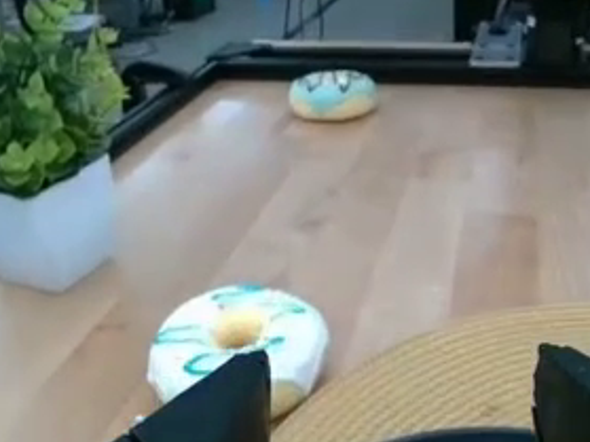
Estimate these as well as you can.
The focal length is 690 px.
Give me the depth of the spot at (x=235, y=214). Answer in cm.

50.1 centimetres

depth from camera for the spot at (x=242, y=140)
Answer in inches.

24.7 inches

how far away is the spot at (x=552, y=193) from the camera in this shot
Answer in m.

0.487 metres

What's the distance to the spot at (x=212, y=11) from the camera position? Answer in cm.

408.7 centimetres

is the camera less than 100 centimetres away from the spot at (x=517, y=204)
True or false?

True

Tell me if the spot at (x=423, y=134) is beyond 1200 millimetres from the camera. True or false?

False

